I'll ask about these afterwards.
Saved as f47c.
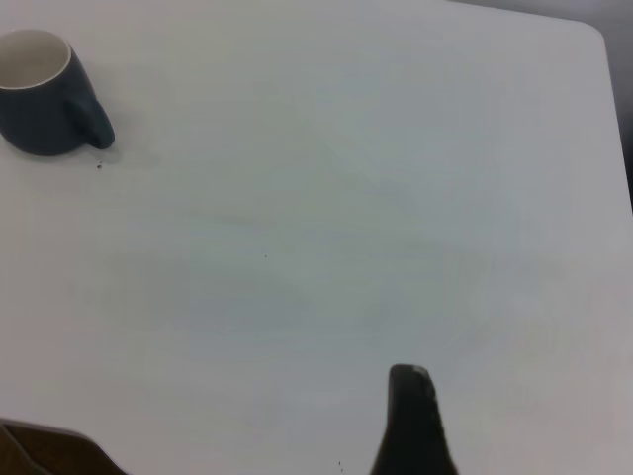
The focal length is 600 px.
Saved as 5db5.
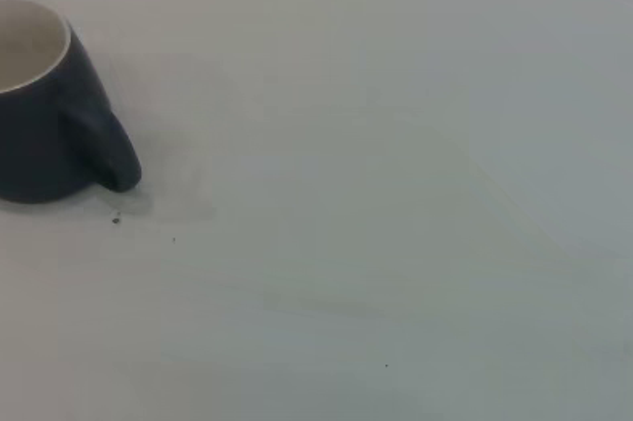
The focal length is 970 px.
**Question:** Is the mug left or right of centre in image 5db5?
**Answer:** Left.

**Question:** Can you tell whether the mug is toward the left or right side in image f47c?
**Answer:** Left.

